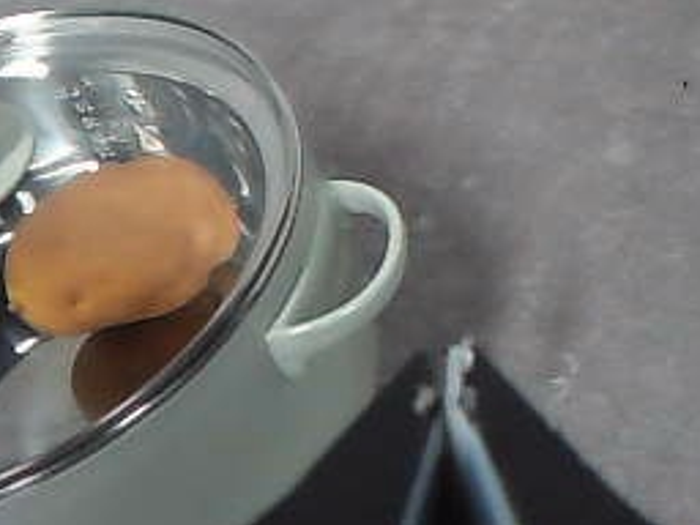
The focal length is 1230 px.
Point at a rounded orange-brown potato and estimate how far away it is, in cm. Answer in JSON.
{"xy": [132, 236], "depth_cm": 46.6}
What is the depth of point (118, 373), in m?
0.49
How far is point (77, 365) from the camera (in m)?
0.51
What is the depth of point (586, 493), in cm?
9.7
